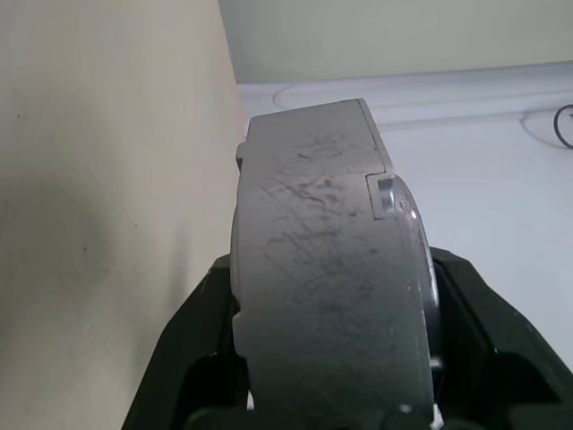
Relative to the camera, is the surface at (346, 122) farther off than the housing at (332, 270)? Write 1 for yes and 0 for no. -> 1
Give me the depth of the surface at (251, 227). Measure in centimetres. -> 6.8 cm
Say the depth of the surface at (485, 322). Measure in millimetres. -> 62 mm
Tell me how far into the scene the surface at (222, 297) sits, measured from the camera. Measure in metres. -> 0.072 m
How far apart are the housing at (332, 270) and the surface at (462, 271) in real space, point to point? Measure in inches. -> 1.2 in
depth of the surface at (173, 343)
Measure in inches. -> 2.5 in
